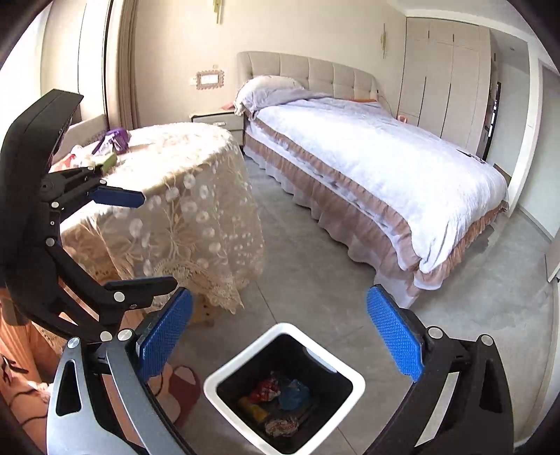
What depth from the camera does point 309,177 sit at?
1.082 metres

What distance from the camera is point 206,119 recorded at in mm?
1555

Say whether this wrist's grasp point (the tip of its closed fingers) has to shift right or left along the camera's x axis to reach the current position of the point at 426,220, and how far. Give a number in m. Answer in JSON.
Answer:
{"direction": "right", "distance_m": 0.398}

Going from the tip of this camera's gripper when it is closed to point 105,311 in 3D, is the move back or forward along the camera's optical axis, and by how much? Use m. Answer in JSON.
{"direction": "back", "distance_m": 0.045}

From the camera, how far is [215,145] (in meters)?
0.412

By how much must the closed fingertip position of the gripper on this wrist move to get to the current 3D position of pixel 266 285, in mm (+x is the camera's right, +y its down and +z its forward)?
(-49, 175, 674)

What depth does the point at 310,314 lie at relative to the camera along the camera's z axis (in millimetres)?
707

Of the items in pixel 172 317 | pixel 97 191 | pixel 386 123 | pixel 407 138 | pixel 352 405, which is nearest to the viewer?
pixel 172 317

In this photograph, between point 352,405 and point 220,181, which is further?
point 220,181

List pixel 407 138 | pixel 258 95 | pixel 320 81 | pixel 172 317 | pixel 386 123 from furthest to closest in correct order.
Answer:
pixel 320 81 > pixel 258 95 > pixel 386 123 > pixel 407 138 > pixel 172 317

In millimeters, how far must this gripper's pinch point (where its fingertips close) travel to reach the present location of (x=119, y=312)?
101

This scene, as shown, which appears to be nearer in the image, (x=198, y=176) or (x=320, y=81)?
(x=198, y=176)

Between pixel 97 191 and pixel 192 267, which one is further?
pixel 192 267

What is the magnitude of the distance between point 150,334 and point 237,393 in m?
0.457

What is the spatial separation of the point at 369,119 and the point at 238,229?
53.27 inches

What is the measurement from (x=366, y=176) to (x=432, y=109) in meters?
2.891

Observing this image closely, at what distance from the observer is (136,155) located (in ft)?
1.264

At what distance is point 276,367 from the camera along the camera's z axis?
19.06 inches

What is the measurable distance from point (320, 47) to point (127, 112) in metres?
2.154

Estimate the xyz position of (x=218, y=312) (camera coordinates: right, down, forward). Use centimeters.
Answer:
(-21.2, 28.7, 69.4)

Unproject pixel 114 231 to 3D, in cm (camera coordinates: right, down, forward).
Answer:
(-21.1, 0.1, 21.8)

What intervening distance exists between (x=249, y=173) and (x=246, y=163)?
22.2cm

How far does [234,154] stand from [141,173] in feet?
0.705

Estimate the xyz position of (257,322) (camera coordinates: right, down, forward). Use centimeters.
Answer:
(-7.2, 31.0, 67.4)

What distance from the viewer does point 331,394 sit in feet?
1.174

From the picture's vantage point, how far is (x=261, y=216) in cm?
116.0

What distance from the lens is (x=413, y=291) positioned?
22.14 inches
